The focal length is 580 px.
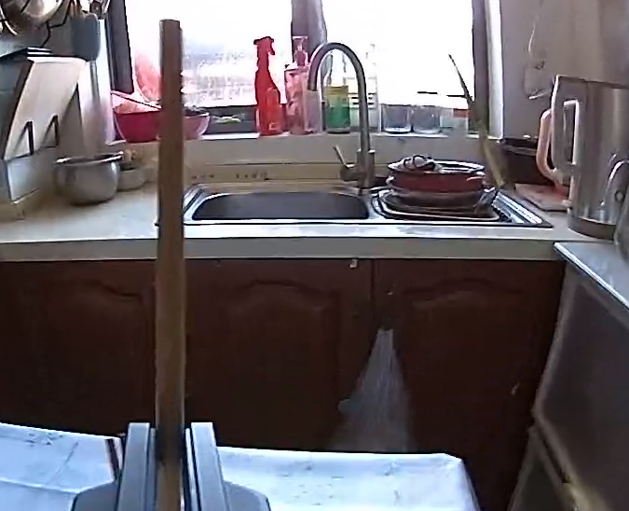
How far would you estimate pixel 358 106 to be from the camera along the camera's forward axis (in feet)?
4.881

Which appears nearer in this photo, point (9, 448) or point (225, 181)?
point (9, 448)

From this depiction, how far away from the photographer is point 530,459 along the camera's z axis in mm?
1091

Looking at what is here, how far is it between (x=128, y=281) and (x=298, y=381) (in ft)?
1.238

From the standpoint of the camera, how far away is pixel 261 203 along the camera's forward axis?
131.7 cm

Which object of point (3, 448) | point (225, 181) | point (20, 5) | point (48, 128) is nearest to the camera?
point (3, 448)

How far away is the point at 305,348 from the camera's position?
3.488 feet

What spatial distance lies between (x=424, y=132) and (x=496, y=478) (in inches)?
35.77

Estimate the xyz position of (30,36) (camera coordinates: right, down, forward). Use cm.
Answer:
(-61.8, -51.6, 111.8)

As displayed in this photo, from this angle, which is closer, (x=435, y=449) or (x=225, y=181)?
(x=435, y=449)

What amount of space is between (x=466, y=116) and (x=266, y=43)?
0.585 m

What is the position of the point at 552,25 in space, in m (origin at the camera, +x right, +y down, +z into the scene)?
(0.674, -0.608, 1.365)

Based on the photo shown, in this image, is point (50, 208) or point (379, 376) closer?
point (379, 376)

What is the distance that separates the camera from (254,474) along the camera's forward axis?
54.9cm

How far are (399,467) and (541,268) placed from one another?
0.606 metres

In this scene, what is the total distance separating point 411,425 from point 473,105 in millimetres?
886

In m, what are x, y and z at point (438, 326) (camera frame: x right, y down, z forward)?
(0.238, 0.129, 1.058)

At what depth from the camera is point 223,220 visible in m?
1.199

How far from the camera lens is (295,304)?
3.405ft

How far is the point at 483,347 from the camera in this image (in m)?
1.071

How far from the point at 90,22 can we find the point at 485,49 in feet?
3.547

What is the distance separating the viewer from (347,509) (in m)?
0.504

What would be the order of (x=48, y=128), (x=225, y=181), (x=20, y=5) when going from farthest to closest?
(x=225, y=181), (x=48, y=128), (x=20, y=5)
